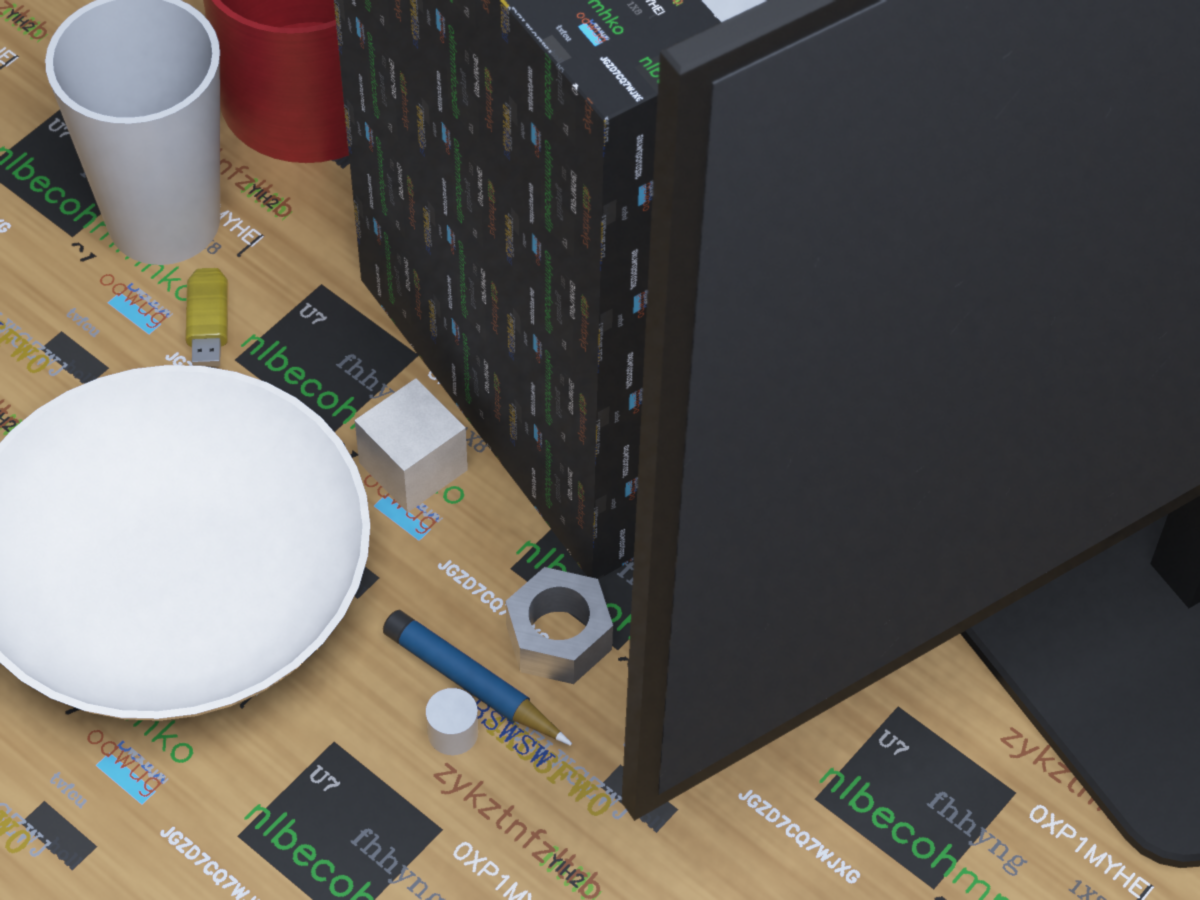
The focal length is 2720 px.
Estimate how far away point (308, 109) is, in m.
1.207
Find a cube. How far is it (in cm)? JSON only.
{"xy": [411, 445], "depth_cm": 111.7}
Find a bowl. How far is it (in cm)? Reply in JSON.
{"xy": [173, 541], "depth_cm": 112.3}
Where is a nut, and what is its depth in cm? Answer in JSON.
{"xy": [559, 598], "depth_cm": 110.3}
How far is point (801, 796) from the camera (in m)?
1.069
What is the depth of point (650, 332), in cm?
68.2
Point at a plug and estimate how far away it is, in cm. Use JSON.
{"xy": [207, 316], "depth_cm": 117.8}
